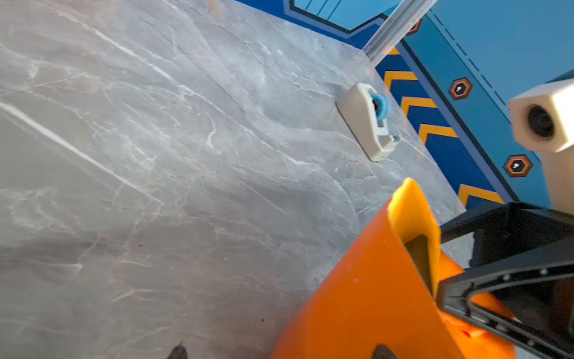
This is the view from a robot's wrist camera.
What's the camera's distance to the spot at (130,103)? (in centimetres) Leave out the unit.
26.4
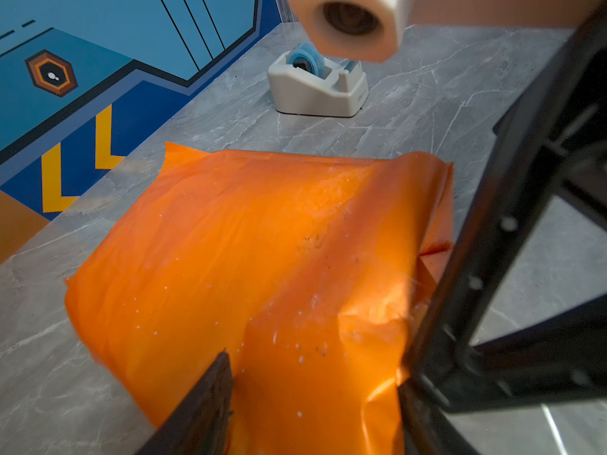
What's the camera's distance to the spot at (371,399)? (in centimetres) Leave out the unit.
7.1
